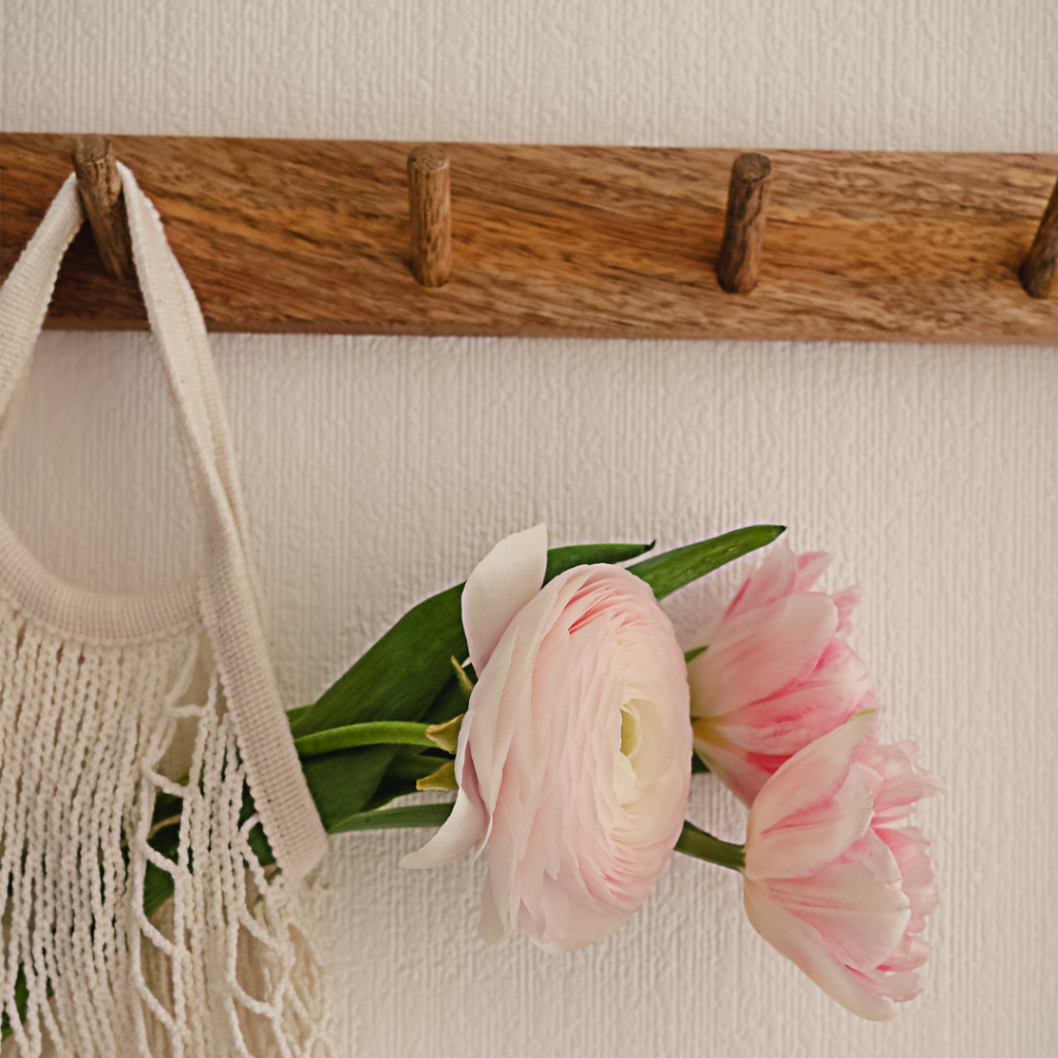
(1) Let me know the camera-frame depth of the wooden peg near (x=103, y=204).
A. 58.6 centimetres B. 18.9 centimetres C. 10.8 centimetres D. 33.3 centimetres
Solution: D.
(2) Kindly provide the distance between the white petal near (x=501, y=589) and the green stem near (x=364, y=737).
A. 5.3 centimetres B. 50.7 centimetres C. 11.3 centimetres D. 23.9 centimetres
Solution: A.
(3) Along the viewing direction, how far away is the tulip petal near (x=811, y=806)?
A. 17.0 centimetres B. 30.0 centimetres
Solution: B.
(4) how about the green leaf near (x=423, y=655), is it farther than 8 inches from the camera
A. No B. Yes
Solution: B.
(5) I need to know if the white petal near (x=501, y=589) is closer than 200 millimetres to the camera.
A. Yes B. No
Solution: B.
